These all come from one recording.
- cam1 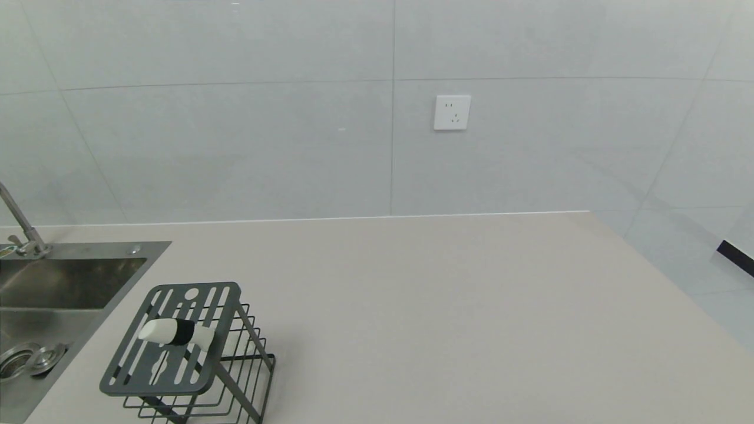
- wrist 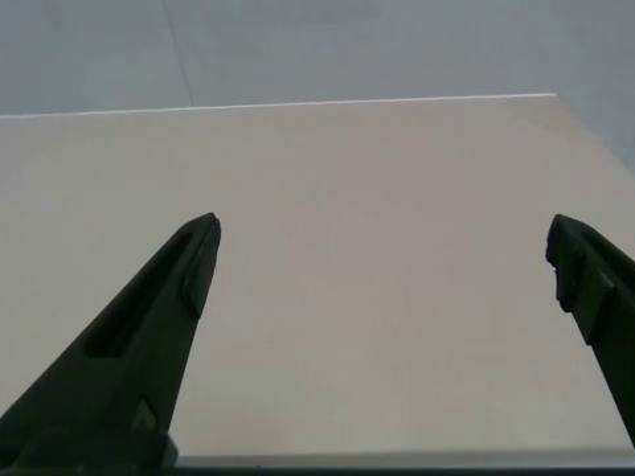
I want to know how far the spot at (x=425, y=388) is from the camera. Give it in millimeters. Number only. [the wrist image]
331
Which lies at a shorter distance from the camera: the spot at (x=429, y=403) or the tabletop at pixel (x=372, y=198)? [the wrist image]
spot at (x=429, y=403)
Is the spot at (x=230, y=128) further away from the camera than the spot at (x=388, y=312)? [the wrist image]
Yes
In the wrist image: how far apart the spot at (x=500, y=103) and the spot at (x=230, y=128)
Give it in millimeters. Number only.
419
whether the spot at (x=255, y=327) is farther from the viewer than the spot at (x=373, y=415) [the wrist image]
Yes
